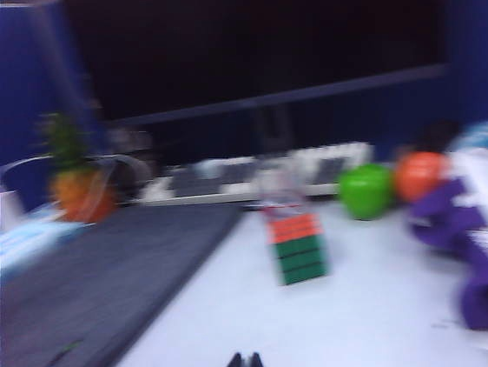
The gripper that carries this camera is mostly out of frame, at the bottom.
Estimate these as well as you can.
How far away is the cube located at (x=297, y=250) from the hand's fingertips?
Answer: That's about 14.0 inches.
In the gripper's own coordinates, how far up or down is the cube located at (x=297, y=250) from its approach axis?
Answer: Move 7.7 inches down.
